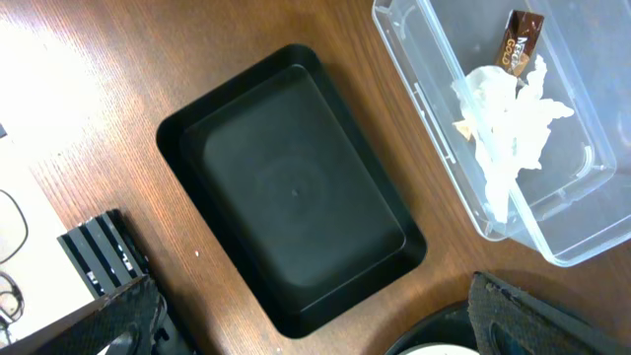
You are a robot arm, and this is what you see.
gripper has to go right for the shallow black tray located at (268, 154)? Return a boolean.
False
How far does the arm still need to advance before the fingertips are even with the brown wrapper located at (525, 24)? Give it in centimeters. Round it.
Still 32 cm.
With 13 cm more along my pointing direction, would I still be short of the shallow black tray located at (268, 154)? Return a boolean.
True
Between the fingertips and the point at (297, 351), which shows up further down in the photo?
The point at (297, 351) is further down in the photo.
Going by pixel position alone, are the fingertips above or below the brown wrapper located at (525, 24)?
In the camera image, the fingertips are below the brown wrapper located at (525, 24).
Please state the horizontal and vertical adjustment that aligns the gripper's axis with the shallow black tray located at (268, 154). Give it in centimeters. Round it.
The gripper should go 5 cm left and 6 cm down.
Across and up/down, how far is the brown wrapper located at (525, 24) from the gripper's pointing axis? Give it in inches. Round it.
The in-plane displacement from the gripper axis to the brown wrapper located at (525, 24) amounts to 9 in right and 3 in up.
